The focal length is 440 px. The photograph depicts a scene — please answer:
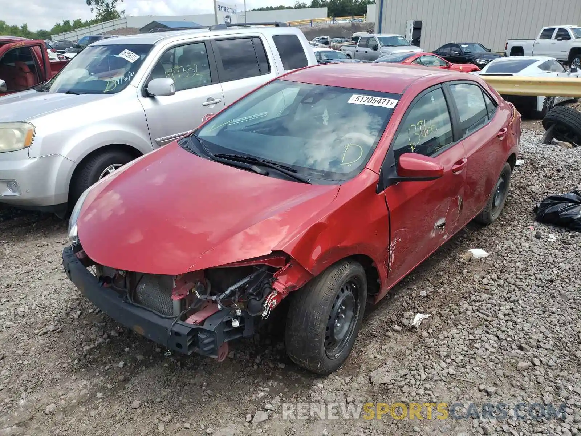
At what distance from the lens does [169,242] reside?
238 centimetres

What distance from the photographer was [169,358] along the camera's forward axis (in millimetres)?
2939

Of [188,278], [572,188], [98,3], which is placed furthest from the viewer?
[98,3]

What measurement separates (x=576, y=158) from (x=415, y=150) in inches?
180

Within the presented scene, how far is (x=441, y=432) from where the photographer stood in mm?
2455

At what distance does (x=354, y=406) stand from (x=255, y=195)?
1.38 metres

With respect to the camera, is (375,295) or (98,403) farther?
(375,295)

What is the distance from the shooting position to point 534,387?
2.75 m

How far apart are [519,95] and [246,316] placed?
7.56 meters

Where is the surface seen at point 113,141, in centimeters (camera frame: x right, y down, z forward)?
(-192, -84, 481)

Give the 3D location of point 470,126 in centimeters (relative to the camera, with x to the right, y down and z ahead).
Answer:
(159, -81, 390)

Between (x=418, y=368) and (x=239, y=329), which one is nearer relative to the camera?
(x=239, y=329)

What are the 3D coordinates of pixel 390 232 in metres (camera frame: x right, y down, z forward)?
(0.67, 0.10, 2.95)

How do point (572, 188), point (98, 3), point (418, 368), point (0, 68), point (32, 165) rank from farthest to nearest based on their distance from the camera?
point (98, 3) > point (0, 68) > point (572, 188) > point (32, 165) > point (418, 368)

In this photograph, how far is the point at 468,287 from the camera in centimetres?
382

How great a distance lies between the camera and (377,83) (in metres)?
3.36

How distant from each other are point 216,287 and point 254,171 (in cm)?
84

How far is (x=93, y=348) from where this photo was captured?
3021 millimetres

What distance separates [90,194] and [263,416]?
1932 mm

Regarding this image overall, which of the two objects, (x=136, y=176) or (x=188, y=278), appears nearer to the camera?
(x=188, y=278)

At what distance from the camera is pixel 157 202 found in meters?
2.69

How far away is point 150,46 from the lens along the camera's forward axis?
5281 millimetres

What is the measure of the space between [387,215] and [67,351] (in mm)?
2347
